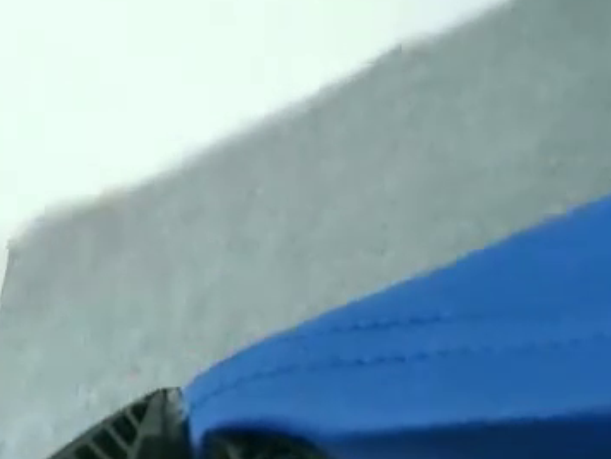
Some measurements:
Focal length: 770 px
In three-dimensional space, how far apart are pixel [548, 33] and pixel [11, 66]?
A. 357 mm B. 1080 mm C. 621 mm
A
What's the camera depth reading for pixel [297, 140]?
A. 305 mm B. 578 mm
B
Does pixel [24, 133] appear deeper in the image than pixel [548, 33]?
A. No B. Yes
B
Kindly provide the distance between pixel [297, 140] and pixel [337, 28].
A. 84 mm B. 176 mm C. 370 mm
A
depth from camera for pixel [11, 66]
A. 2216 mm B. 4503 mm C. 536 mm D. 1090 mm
C
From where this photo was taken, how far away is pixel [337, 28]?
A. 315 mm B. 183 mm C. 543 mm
C
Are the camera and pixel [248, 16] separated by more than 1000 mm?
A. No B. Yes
A
